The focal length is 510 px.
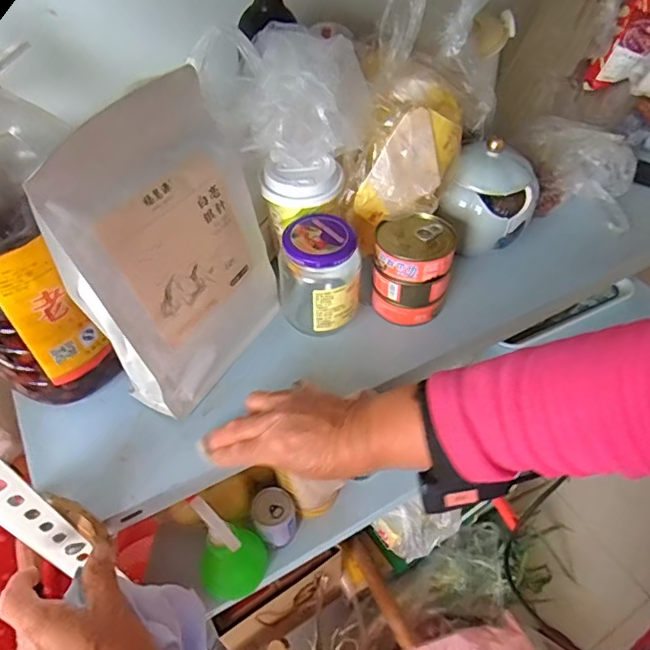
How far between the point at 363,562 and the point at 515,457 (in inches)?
30.86

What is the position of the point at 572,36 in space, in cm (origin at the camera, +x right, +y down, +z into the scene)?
(34.1, -39.7, 70.2)

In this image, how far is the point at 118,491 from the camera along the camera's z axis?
1.481 ft

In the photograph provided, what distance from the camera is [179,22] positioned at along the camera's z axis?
54.3 centimetres

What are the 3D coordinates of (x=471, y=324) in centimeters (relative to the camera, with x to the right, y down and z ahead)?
(21.3, -0.1, 74.1)

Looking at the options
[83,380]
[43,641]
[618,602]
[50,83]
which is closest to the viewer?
[43,641]

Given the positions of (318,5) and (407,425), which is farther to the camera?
(318,5)

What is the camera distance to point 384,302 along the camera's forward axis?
55.9cm

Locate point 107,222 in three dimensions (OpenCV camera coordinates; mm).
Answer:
(-162, -76, 380)

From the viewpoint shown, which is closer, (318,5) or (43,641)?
(43,641)

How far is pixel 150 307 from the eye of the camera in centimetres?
42.2

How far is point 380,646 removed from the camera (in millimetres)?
1008

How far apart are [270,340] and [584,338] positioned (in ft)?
0.99

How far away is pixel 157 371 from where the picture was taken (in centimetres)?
44.3

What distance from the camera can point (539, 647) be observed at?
1048 mm

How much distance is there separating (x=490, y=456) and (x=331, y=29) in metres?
0.53

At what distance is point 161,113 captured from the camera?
16.08 inches

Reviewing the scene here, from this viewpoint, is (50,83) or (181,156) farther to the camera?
(50,83)

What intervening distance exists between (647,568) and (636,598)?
7.5 centimetres

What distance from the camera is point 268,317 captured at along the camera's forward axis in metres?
0.56

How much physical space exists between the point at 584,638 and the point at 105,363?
4.141ft

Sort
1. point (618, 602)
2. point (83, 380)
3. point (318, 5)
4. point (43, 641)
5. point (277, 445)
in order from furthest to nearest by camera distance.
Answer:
1. point (618, 602)
2. point (318, 5)
3. point (83, 380)
4. point (277, 445)
5. point (43, 641)

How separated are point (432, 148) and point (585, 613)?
120.7cm
